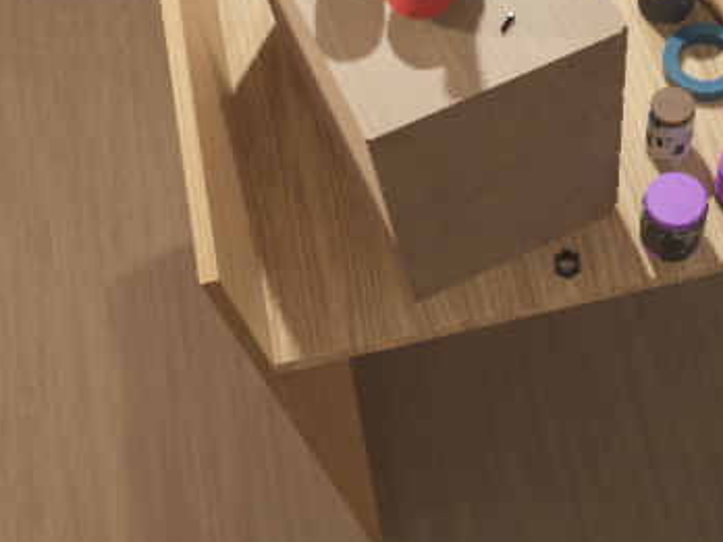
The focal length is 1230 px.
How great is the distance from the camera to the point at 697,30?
5.412ft

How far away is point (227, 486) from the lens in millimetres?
2474

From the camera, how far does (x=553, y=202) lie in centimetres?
148.2

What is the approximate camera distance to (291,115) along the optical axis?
171.8 cm

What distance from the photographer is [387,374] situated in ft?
8.273

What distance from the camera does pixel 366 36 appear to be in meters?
1.271

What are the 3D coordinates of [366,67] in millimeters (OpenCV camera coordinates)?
(6, -205, 1254)

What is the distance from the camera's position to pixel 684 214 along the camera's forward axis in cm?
144.9

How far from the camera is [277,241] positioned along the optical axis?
1636 mm

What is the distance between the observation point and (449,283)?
1.556 metres
